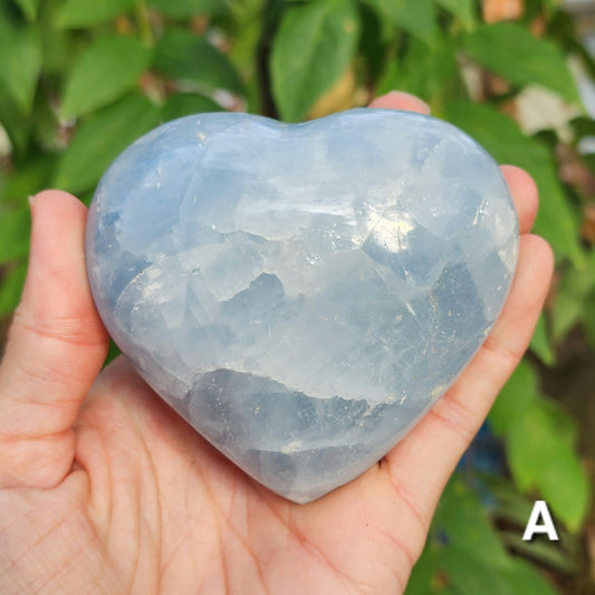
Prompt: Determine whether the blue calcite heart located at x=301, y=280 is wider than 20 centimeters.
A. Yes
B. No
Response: B

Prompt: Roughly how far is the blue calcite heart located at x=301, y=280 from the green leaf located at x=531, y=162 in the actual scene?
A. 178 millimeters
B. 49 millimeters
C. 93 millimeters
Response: C

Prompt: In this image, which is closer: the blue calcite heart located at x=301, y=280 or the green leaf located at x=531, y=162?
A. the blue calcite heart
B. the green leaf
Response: A

